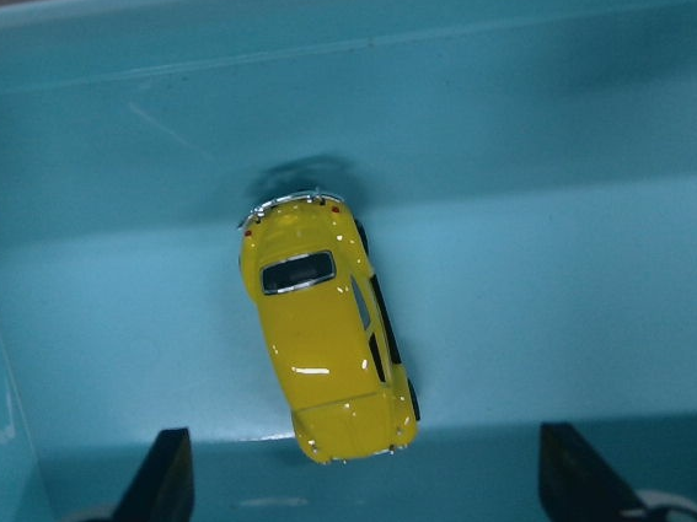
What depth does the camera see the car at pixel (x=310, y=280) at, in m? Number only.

0.19

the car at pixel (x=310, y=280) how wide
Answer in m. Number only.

0.05

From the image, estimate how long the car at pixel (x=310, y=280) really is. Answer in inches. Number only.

4

